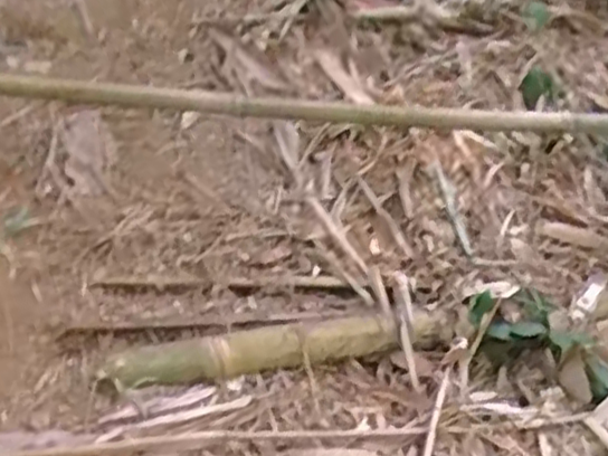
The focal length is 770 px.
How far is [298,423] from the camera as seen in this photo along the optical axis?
1.091m

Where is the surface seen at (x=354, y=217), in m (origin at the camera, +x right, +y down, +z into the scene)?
(0.088, -0.018, 1.345)

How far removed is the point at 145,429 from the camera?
101.3 cm

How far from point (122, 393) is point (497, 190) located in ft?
2.490

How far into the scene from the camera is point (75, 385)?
1043 mm

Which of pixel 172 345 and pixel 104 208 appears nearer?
pixel 172 345

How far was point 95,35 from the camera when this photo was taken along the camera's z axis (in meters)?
1.441

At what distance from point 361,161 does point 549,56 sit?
527 mm

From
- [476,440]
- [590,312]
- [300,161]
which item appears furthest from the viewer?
[300,161]

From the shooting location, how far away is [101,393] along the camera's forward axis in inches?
41.67

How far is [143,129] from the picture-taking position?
1.437 metres

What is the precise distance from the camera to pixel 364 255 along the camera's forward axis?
1.282m

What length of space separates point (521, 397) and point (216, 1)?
3.126 ft

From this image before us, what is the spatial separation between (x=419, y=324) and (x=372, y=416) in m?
0.168

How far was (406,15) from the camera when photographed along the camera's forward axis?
1651 mm

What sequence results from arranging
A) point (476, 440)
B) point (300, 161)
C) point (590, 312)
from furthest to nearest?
point (300, 161)
point (590, 312)
point (476, 440)

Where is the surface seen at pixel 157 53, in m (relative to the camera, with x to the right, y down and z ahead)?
(-0.283, -0.337, 1.481)

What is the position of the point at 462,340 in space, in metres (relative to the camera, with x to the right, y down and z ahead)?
(0.244, 0.173, 1.200)

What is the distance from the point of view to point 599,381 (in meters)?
1.222

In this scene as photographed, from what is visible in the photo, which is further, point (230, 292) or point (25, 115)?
point (25, 115)

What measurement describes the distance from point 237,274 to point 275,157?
262mm

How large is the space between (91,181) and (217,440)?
504 millimetres
